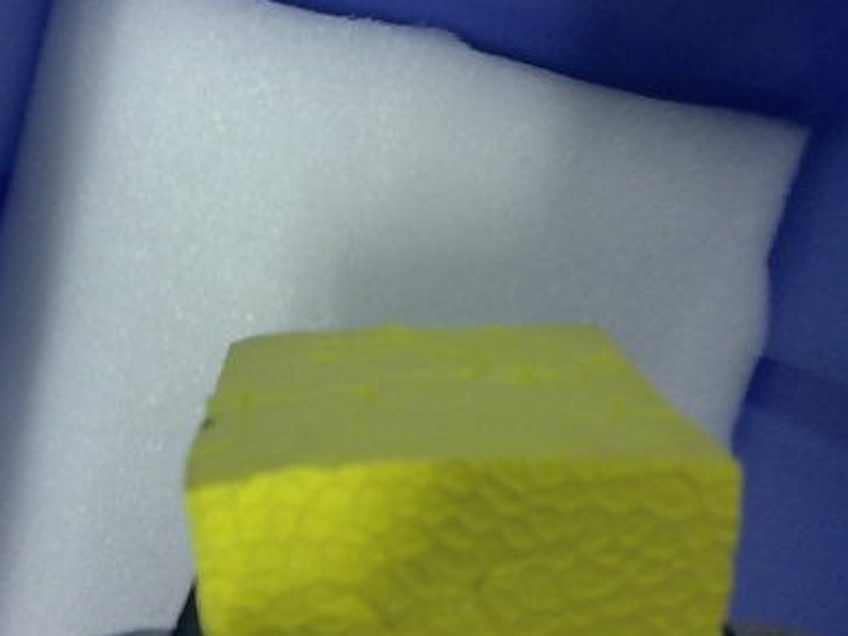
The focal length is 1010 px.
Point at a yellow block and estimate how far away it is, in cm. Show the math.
Location: (462, 527)
Edges: (193, 527), (735, 527)
Span in pixels = 735 - 193 = 542 px
True span ~ 6.2 cm
Depth = focal length * true span / span in pixels = 1010 * 6.2 / 542 = 11.6 cm
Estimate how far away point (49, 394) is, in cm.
23.3
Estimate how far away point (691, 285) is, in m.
0.235
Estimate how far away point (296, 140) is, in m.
0.233
